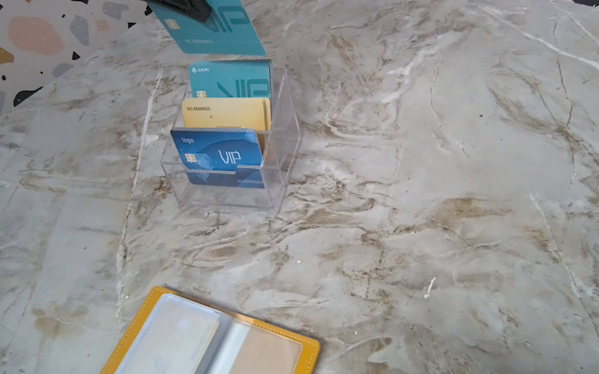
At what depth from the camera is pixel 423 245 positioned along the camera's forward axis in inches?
10.13

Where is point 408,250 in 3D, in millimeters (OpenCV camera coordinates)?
(89, 49, 259)

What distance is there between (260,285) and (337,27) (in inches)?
13.78

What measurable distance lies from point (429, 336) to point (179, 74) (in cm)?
45.0

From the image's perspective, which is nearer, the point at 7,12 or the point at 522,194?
the point at 522,194

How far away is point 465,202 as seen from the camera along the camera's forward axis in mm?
268

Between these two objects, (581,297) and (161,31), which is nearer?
(581,297)

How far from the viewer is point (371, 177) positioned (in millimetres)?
313

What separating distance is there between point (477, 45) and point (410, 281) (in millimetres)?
291

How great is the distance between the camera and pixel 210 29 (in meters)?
0.299

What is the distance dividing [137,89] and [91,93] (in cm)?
7.4

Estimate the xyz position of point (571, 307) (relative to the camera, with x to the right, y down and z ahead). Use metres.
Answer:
(0.189, 0.078, 0.197)

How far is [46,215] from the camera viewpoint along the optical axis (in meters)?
0.412

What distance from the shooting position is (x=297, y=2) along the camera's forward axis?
0.540 m

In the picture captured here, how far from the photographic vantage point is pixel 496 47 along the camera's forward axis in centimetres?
36.9

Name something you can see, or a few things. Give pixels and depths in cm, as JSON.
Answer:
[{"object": "teal card", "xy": [225, 31], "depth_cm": 29.6}, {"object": "holder", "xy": [288, 146], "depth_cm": 34.6}]

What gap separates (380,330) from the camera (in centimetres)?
23.0

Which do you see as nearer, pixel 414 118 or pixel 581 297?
pixel 581 297
